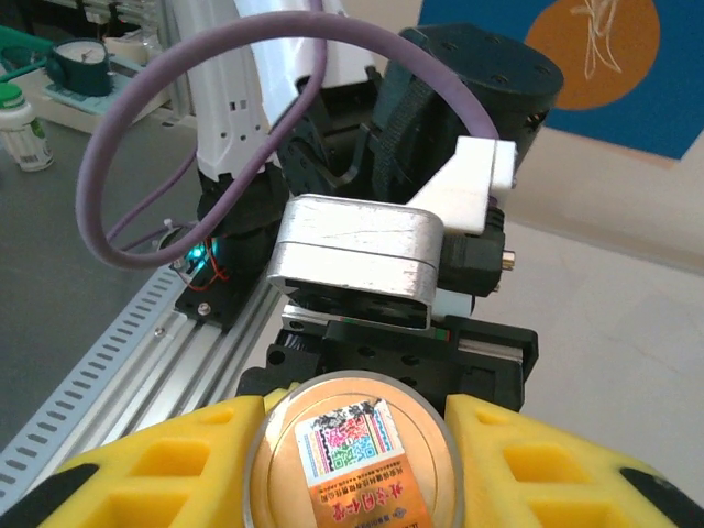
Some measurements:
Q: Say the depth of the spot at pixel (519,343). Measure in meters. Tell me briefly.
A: 0.153 m from the camera.
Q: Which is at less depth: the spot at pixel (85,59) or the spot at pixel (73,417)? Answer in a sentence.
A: The spot at pixel (73,417) is closer.
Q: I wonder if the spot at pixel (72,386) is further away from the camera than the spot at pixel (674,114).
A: No.
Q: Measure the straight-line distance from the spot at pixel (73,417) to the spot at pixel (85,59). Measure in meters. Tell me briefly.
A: Close to 0.556 m.
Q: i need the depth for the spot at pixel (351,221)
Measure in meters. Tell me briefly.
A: Approximately 0.104 m.
